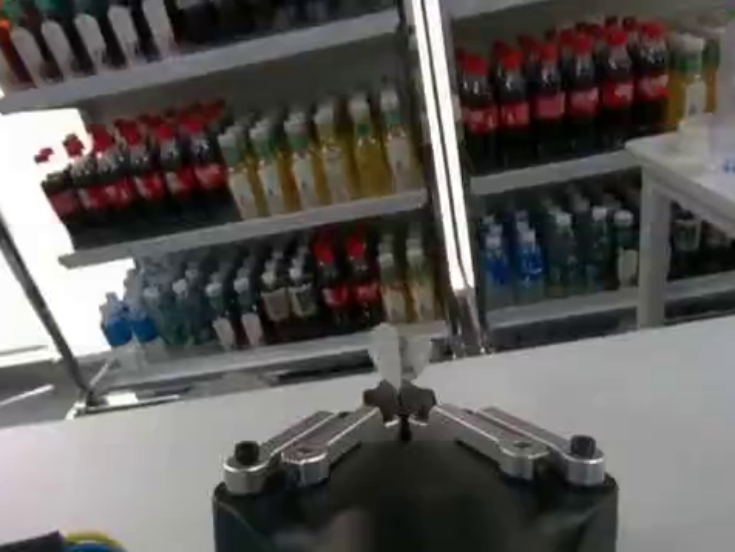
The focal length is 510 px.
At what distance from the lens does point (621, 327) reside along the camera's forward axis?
3.900 ft

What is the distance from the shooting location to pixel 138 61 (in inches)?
43.16

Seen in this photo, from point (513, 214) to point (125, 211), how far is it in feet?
3.041

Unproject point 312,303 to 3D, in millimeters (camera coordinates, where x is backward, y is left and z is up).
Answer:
(-1254, 133, -68)

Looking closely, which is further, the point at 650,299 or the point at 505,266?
the point at 505,266

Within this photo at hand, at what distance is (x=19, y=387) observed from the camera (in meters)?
2.249

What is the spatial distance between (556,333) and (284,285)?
662mm

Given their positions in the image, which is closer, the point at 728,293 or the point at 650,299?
the point at 650,299

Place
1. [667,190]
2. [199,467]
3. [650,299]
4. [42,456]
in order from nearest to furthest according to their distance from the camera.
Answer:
[199,467]
[42,456]
[667,190]
[650,299]

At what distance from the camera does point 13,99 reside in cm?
111.0

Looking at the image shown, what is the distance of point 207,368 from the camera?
1.282 meters

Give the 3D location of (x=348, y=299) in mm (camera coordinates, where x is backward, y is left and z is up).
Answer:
(-1234, 46, -56)

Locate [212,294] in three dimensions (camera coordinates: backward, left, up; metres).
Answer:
(-1.263, 0.379, -0.046)

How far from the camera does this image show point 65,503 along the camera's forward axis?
0.377m

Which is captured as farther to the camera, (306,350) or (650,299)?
(306,350)

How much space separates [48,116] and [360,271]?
4.266 feet

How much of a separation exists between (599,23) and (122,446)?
1.345 m

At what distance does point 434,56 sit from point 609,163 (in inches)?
17.41

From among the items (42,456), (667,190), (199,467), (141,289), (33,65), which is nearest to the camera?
(199,467)

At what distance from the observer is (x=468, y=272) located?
1102 millimetres

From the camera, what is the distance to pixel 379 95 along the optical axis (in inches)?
45.38

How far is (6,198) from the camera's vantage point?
1893mm

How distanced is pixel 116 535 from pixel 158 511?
0.028 metres
